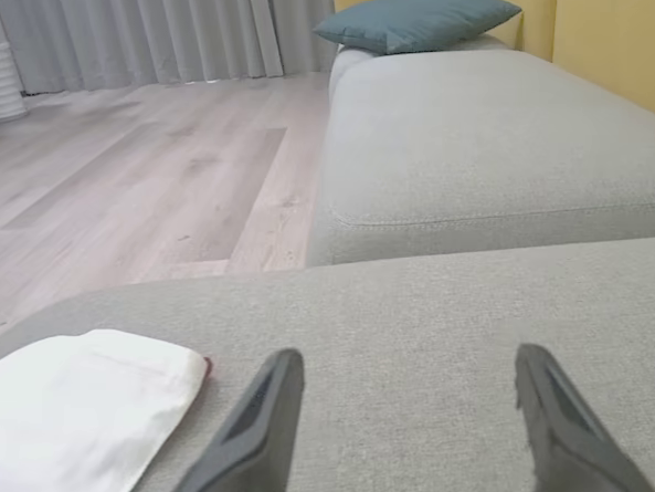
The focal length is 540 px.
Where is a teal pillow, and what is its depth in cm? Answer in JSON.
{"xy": [419, 20], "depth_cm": 154.6}
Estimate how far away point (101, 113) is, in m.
2.846
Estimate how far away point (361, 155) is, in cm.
73.9
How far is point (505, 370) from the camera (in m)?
0.296
